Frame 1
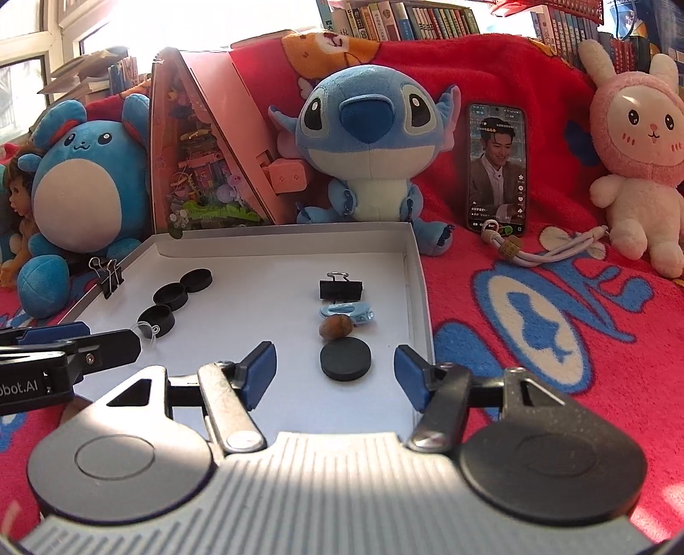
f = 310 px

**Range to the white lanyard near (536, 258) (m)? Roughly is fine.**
0.27

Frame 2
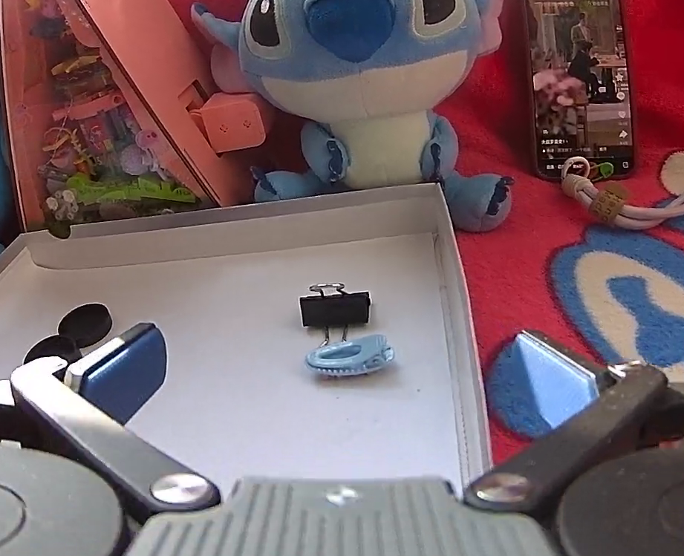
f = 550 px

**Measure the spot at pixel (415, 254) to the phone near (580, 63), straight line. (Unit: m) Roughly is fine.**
0.19

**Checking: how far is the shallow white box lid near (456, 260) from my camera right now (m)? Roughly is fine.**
0.26

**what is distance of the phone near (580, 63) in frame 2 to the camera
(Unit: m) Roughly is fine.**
0.35

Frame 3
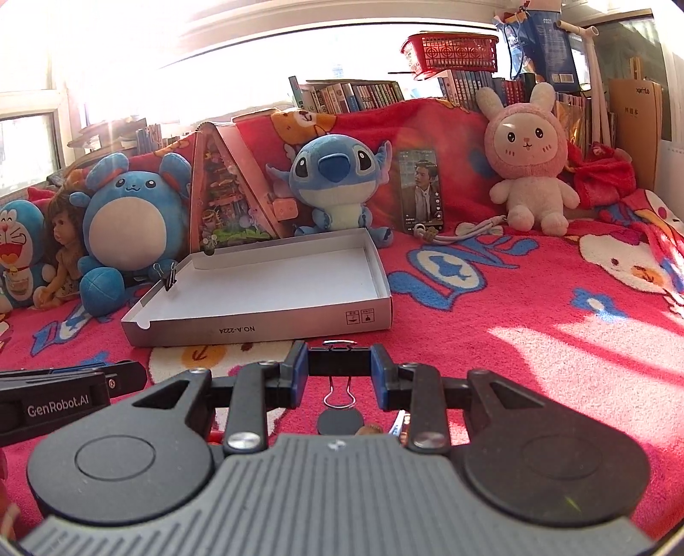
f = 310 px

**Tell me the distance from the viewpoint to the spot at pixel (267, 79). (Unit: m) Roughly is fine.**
0.70

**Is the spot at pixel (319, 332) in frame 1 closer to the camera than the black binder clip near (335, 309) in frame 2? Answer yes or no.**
yes

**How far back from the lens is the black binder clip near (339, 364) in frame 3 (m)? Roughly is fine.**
0.14

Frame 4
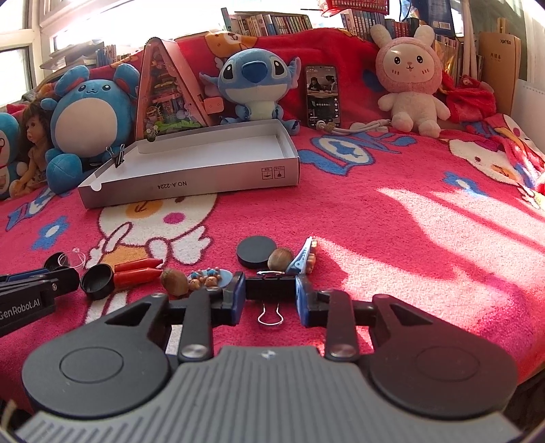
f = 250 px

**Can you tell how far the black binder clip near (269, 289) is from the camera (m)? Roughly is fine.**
0.15

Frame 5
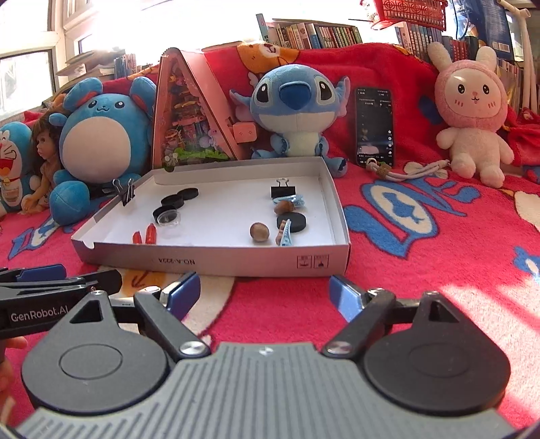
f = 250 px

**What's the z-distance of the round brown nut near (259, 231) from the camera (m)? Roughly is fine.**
0.26

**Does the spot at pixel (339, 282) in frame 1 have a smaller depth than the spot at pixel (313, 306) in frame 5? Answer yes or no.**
no

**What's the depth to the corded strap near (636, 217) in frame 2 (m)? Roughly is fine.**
0.29

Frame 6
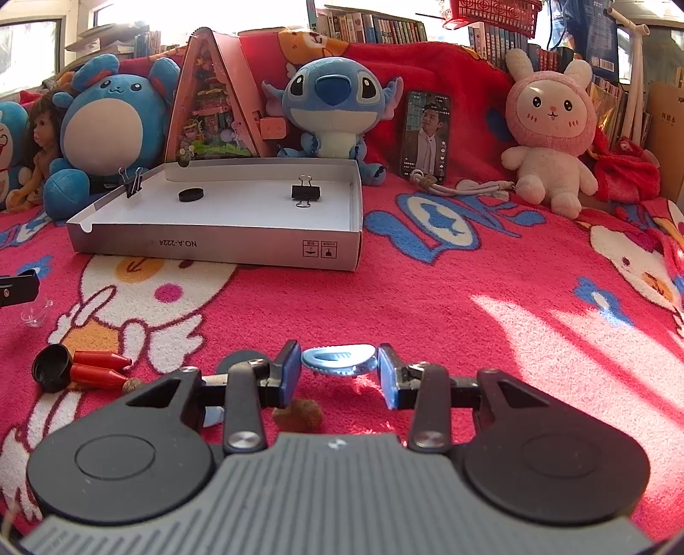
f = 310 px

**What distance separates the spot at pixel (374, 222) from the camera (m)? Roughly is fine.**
0.34

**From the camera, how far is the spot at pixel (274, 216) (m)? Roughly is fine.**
0.34

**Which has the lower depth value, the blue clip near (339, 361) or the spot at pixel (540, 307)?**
blue clip near (339, 361)

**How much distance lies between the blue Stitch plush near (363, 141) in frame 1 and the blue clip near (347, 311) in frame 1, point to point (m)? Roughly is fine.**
0.15

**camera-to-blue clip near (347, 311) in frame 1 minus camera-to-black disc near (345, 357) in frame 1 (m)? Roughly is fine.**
0.04

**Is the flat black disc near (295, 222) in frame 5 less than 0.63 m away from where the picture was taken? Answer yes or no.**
yes

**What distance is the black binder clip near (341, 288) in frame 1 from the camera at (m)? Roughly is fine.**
0.25

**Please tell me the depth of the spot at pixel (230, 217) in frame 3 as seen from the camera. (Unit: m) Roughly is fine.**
0.52

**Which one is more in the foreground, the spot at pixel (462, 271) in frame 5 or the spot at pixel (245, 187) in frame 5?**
spot at pixel (462, 271) in frame 5

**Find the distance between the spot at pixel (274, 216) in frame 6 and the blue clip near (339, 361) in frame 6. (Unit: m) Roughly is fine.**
0.24

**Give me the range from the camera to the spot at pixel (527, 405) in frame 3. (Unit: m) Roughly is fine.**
0.07

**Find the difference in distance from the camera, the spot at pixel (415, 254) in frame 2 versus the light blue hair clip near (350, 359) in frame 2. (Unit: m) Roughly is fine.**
0.07

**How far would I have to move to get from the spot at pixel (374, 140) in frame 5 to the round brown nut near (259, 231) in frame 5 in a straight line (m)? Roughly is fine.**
0.32

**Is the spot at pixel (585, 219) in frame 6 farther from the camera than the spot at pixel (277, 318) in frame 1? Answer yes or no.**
yes

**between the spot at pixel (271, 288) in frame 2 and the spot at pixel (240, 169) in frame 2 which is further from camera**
spot at pixel (240, 169) in frame 2

